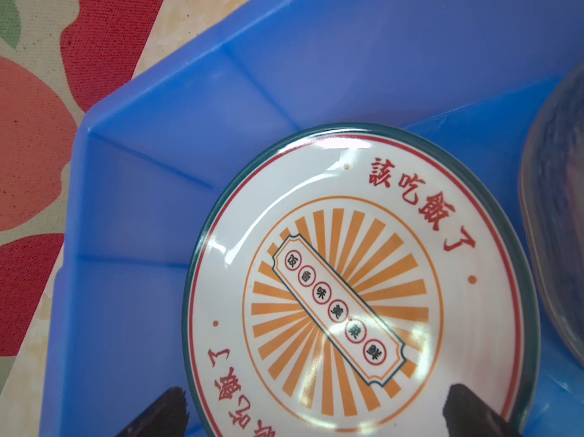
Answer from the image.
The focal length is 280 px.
State whether the bin at column 151, row 218 appears left or right of the gripper.

For the bin at column 151, row 218, it's left.

Is the sunburst plate at column 343, row 305 less than 10 centimetres away from the gripper tips or not? Return a boolean.

true

How far ahead along the tool axis is the bin at column 151, row 218 from the TCP in cm?

About 9.9 centimetres.

From what the wrist cam shows, up or down to be dead-on the bin at column 151, row 218?

Up, toward the bin at column 151, row 218.

